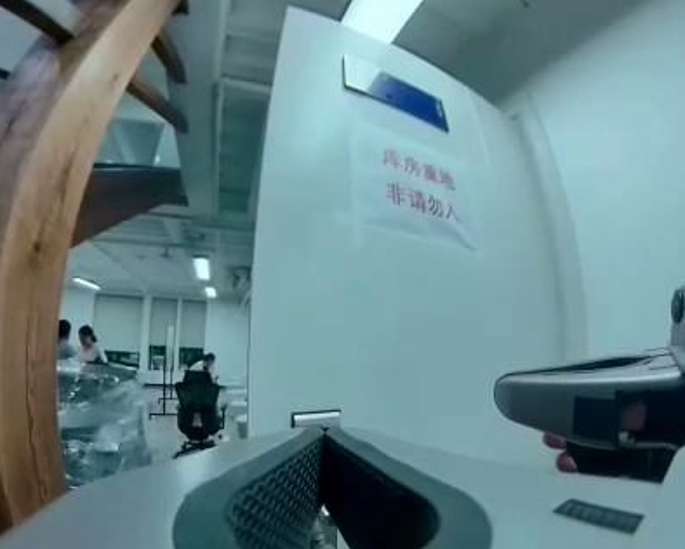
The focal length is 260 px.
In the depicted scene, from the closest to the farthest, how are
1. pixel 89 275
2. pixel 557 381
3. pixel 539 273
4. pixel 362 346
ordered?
pixel 557 381 → pixel 362 346 → pixel 539 273 → pixel 89 275

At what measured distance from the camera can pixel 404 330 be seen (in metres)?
0.407

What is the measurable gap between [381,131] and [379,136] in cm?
1.6

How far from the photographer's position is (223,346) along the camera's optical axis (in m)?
3.156

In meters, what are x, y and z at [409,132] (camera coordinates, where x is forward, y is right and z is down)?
(0.520, 0.142, -0.298)

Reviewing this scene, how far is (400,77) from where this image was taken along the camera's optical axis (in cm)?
56.4

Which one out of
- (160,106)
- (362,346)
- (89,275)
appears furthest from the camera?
(89,275)

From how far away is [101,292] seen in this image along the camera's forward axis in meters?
2.762

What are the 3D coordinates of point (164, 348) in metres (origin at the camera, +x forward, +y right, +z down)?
(2.964, -2.378, 0.957)

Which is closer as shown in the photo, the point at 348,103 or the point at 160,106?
the point at 348,103

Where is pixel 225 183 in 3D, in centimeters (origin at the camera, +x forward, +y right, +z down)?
(209.9, -99.5, -80.7)

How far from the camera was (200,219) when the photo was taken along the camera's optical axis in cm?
224.9

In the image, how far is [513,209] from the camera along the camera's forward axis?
2.100 feet

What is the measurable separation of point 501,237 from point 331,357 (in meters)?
0.503

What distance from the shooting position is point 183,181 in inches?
64.39

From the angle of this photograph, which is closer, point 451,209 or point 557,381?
point 557,381

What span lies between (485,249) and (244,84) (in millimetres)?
1187

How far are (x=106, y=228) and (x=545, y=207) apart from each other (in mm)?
1387

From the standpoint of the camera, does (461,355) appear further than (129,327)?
No

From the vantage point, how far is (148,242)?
2.672 meters

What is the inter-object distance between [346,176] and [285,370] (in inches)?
12.42

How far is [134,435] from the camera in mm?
675

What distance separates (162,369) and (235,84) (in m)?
3.567
